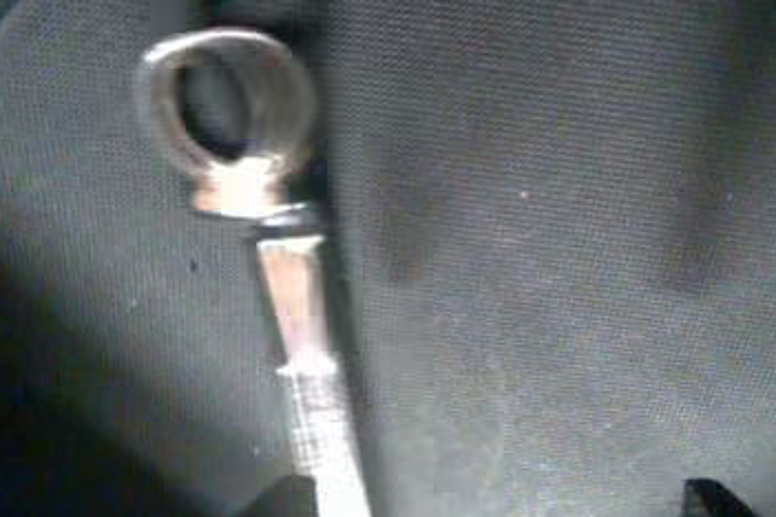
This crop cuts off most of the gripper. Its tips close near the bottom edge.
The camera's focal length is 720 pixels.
Query: Whether the wrench at x=266, y=233 is to the gripper's right. Write 1 for yes and 0 for no.
Result: 0
Query: What is the projected distance from the fingertips to the wrench at x=266, y=233 along the approach direction?
Result: approximately 2.8 cm
Query: What is the vertical displacement of the wrench at x=266, y=233 from the gripper axis in the gripper's frame?
Result: up: 2.9 cm
